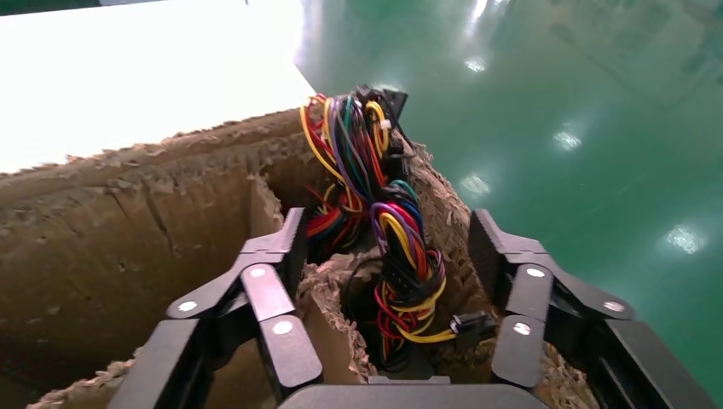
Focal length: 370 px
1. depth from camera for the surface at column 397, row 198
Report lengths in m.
0.175m
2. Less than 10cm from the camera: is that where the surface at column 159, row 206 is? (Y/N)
N
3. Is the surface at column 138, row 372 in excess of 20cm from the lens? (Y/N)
N
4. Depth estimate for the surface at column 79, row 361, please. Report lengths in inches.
11.0in
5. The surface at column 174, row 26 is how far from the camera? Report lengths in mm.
668mm
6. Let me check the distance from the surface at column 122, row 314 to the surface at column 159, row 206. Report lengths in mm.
110mm
